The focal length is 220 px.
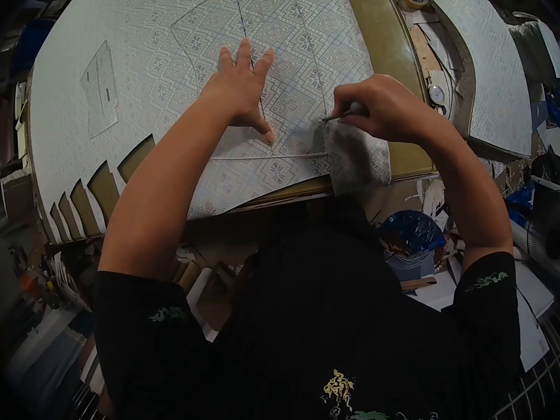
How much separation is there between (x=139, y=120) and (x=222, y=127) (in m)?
0.30

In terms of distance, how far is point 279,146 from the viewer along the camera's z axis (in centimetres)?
35.1

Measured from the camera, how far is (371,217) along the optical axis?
124.7 cm

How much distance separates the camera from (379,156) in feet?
1.08

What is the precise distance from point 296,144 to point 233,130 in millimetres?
113

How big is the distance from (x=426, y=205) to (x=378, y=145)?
117.8 centimetres

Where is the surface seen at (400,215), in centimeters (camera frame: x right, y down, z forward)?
(75.2, 3.7, 119.3)

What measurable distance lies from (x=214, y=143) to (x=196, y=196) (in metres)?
0.21

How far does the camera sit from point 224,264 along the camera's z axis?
5.165ft

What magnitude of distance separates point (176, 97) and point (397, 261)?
4.267 ft

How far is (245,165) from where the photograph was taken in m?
0.38

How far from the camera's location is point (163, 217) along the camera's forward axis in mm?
184

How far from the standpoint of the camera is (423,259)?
1067 millimetres

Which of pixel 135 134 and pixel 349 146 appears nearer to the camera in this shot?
pixel 349 146

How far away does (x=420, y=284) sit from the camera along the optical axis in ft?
3.95

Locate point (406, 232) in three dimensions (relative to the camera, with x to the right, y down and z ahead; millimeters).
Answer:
(765, 144, 1133)

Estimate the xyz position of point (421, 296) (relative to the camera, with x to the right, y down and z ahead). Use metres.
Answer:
(1.004, 0.629, 1.194)

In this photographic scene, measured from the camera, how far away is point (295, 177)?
0.37m

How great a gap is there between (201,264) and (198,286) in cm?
30.0
